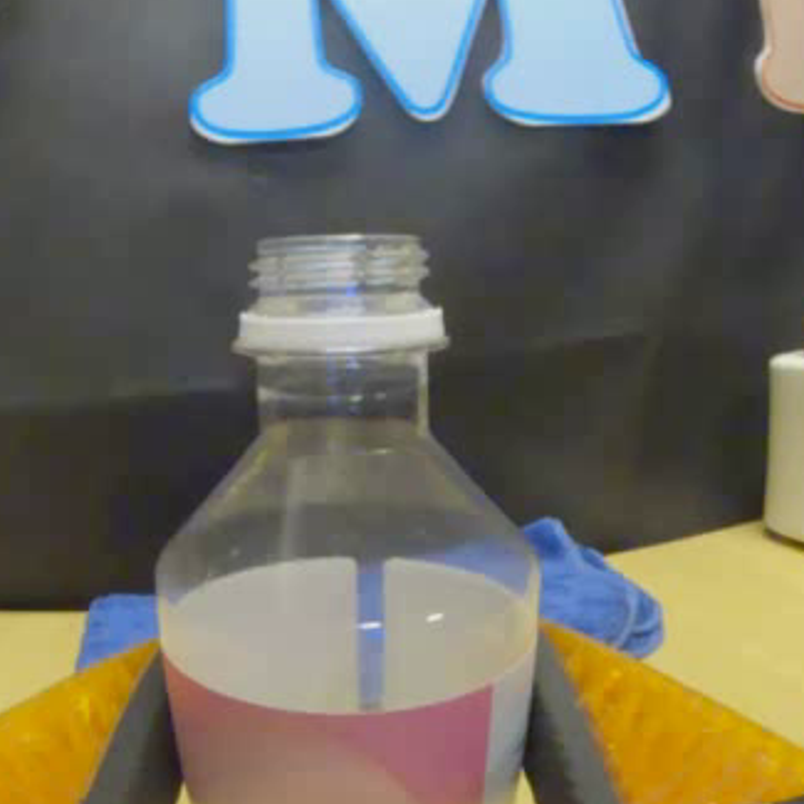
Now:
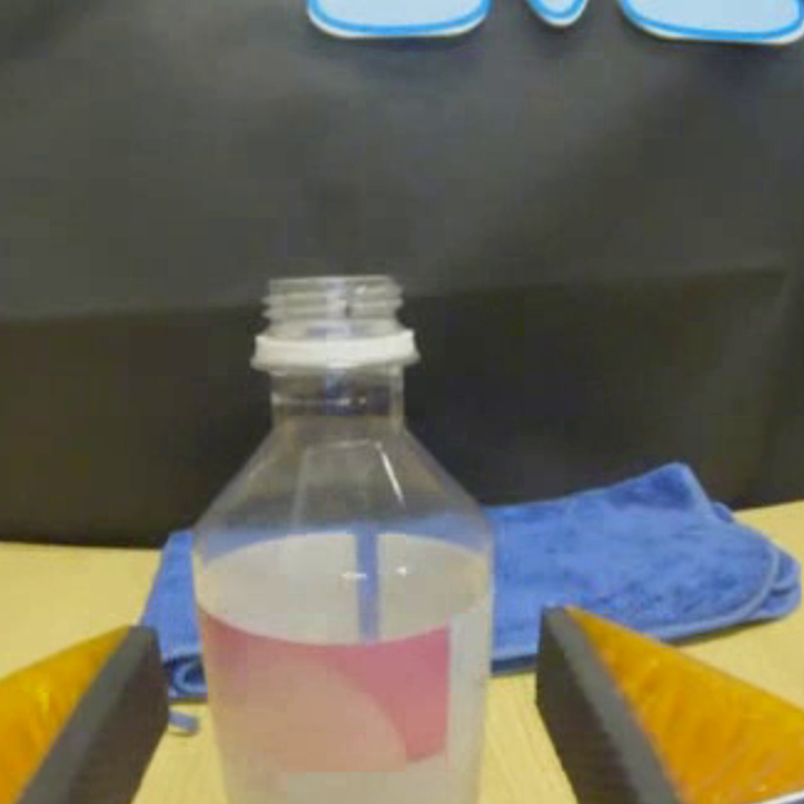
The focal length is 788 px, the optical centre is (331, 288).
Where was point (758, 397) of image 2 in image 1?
[626, 450]
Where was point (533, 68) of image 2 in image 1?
[403, 161]
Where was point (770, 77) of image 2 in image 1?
[633, 151]
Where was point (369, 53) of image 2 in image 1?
[249, 155]
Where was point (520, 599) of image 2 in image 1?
hidden
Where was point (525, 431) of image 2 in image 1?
hidden
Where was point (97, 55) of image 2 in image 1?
out of view
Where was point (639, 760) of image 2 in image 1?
on the gripper
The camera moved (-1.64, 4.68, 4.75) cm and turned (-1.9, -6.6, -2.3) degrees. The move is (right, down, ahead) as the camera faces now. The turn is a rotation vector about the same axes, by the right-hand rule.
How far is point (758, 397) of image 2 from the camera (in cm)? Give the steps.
Same point in image 1: (626, 450)
Lens distortion: too large to triangulate
Depth by eye ≈ 51.3 cm
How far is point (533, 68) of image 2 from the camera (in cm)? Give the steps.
Same point in image 1: (403, 161)
Lens distortion: too large to triangulate
Depth by eye ≈ 48.6 cm
